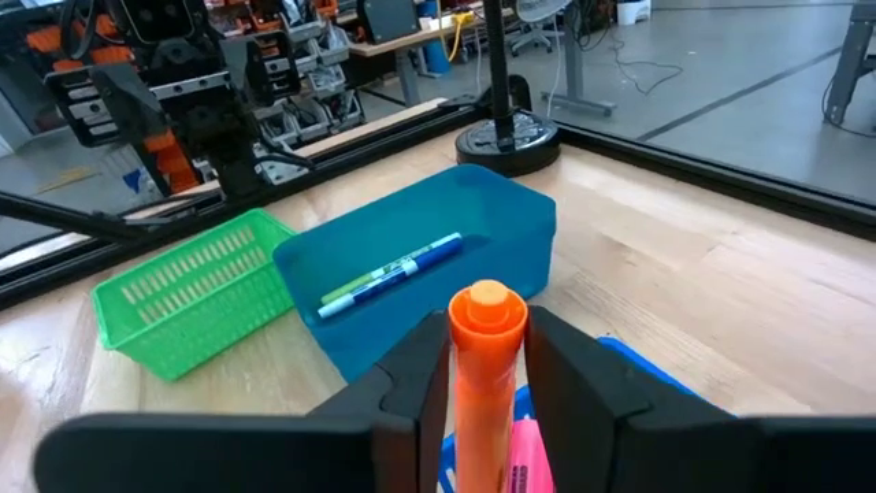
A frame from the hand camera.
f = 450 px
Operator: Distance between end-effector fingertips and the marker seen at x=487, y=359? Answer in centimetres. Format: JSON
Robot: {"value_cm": 0.9}
